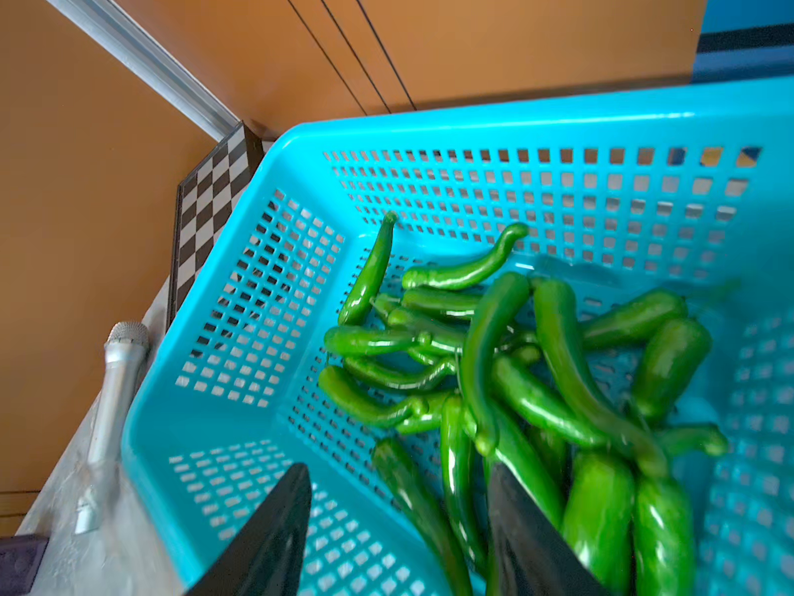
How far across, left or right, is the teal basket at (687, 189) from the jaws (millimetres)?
127 to the right
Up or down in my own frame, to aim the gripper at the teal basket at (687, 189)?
up
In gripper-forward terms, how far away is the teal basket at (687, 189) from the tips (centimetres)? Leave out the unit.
8.9
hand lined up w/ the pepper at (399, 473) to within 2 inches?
no
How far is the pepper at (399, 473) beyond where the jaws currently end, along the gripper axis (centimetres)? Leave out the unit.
7.8
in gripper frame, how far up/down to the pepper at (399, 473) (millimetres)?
102 down
